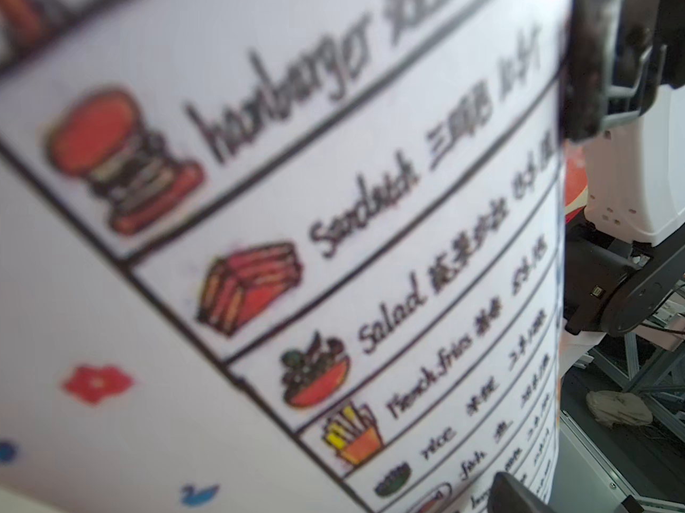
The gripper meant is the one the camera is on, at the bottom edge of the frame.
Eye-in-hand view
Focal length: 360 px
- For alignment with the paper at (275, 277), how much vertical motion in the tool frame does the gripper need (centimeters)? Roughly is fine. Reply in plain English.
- Jog 7 centimeters up.
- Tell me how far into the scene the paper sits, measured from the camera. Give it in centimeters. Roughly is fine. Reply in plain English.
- I'd say 5 centimeters.
